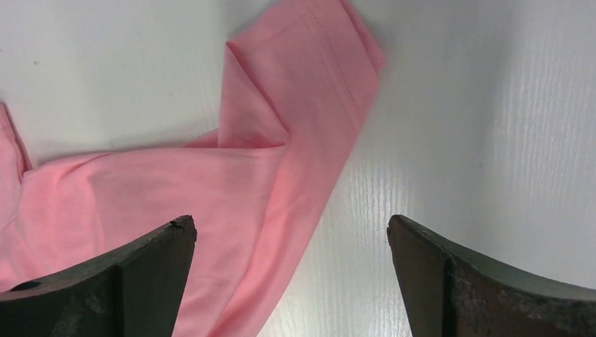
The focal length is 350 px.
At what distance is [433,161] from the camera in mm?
199

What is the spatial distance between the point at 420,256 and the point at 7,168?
33.0 centimetres

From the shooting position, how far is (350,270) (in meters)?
0.238

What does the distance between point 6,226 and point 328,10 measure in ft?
1.115

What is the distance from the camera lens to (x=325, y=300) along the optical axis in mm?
252

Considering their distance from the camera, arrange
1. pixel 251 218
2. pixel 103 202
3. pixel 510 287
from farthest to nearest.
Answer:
pixel 103 202
pixel 251 218
pixel 510 287

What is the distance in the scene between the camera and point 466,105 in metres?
0.184

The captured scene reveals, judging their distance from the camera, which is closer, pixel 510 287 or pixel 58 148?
pixel 510 287

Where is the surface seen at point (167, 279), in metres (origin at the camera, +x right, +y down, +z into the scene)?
(-0.045, 0.038, 0.115)

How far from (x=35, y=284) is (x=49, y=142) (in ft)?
0.771

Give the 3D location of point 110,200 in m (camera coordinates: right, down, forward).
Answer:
(-0.147, 0.025, 0.266)

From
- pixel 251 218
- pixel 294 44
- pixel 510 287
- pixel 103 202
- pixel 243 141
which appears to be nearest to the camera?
pixel 510 287

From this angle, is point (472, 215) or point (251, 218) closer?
point (472, 215)

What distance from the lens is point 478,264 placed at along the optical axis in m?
0.089

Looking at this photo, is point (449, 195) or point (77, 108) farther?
point (77, 108)

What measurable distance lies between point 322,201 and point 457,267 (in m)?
0.140

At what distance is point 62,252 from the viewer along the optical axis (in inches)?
11.91

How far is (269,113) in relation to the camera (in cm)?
21.0

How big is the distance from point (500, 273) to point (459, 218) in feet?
0.441

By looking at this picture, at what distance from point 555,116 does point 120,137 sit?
0.876 ft

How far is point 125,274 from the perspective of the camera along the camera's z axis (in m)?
0.087

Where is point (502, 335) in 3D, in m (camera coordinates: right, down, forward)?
(0.041, 0.034, 0.068)

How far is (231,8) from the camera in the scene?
19.5cm
